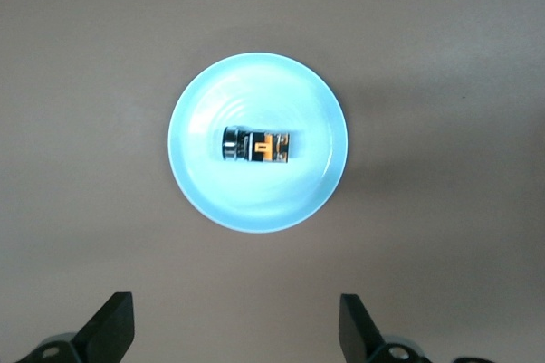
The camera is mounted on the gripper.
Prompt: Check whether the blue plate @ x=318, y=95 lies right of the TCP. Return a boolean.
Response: true

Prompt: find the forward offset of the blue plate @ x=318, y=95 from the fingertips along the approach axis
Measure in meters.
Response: 0.203 m

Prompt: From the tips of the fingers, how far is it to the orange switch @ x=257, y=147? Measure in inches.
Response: 8.0 in

